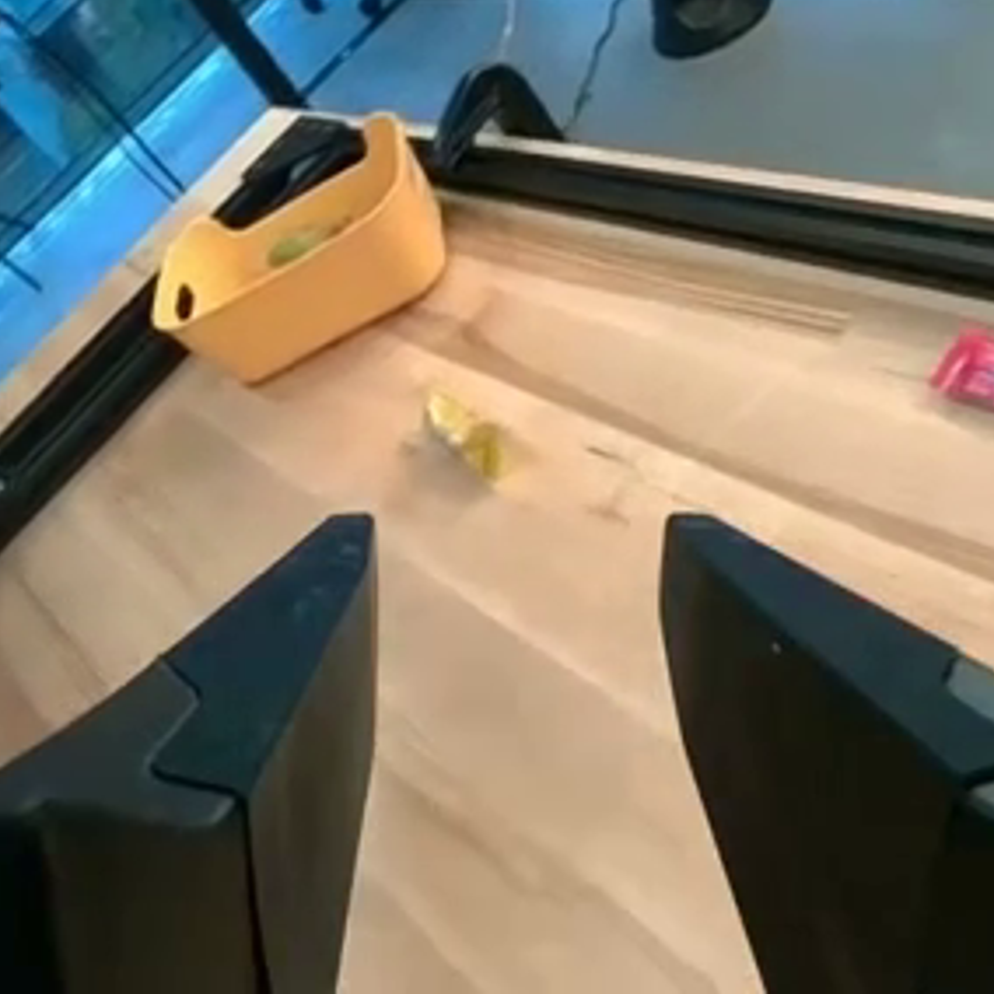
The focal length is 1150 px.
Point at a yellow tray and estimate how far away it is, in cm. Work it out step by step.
Pixel: (253, 313)
Endpoints: (174, 335), (428, 187)
Apparent span = √((428 - 174)² + (335 - 187)²) = 294 px
Real span ≈ 14.8 cm
Distance from the camera = focal length × real span / apparent span = 1150 × 14.8 / 294 = 57.9 cm
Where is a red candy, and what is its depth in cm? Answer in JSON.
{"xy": [992, 376], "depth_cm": 36.1}
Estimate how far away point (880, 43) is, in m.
1.966
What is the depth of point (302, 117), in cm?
76.4
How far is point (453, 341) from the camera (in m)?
0.543
